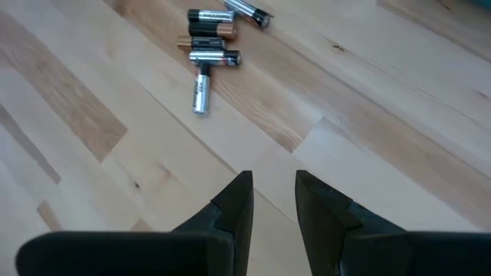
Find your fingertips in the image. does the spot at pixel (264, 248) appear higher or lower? lower
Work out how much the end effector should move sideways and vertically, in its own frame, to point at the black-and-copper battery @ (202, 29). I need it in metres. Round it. 0.06 metres left; 0.07 metres up
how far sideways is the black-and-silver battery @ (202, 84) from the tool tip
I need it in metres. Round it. 0.06 metres left
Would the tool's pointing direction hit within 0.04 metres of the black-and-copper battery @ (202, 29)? no
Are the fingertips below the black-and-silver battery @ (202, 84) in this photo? yes
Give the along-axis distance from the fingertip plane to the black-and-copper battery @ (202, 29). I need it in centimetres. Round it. 17 centimetres
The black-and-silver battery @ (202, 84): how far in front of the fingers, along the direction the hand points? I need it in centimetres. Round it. 14 centimetres
